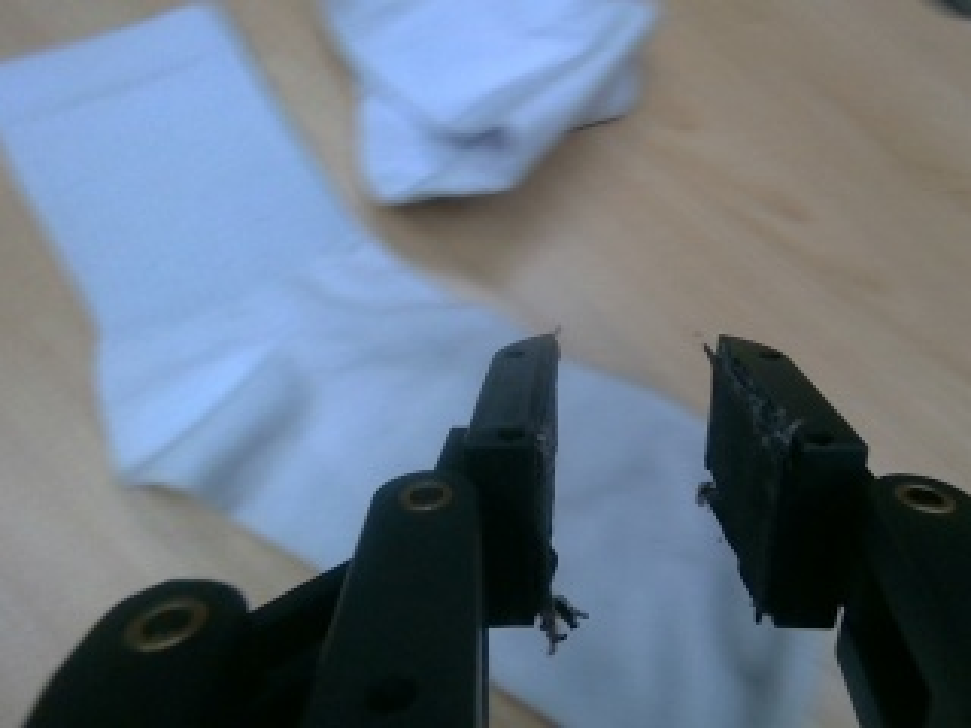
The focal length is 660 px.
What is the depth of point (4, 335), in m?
0.17
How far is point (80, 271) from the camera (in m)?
0.17
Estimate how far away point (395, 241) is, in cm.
19.6
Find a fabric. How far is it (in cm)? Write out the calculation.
Location: (487, 74)
Edge pixels: (359, 101), (632, 101)
Apparent size = 632 - 359 = 273 px
Actual size ≈ 9.2 cm
Depth = focal length × actual size / apparent size = 660 × 9.2 / 273 = 22.2 cm
